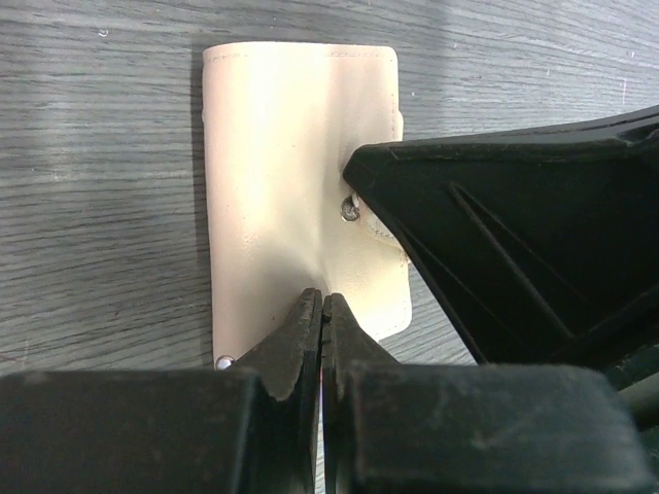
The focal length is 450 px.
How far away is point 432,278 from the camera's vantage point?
0.126 metres

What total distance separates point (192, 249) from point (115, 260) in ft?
0.069

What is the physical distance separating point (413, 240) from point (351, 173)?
29 millimetres

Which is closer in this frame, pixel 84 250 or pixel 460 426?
pixel 460 426

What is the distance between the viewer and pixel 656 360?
79 mm

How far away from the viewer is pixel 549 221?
10.2 centimetres

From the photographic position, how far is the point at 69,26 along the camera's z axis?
10.3 cm

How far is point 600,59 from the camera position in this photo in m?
0.270

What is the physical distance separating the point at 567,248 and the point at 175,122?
10.4 centimetres

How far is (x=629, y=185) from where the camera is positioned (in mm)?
88

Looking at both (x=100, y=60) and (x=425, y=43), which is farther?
(x=425, y=43)

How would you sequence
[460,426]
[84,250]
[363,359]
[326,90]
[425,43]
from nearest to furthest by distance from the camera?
[460,426], [363,359], [84,250], [326,90], [425,43]

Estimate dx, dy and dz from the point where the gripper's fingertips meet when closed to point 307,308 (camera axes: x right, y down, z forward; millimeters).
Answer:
(-3, -1, -22)

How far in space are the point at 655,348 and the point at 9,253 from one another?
0.136 metres

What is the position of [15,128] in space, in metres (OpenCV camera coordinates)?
(-0.071, -0.027, 0.100)

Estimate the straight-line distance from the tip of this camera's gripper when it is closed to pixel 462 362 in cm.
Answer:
11.9

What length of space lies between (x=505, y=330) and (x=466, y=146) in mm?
48

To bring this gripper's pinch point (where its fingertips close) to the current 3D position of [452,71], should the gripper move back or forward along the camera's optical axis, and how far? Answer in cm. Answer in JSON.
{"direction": "forward", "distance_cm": 3.9}

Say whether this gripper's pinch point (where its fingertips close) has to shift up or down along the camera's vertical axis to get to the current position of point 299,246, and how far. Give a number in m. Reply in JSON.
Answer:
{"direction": "up", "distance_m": 0.019}

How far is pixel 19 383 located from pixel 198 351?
10.7 centimetres

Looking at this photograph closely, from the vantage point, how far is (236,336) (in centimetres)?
13.4

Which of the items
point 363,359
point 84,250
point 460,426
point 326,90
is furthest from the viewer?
point 326,90

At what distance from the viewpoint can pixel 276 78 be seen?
0.126 m

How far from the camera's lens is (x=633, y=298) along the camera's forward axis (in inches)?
3.53

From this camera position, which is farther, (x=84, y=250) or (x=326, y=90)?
(x=326, y=90)

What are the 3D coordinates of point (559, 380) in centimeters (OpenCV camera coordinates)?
(1.8, 1.0, 3.4)

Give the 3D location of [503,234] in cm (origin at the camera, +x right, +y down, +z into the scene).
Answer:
(4.3, -0.3, 11.1)
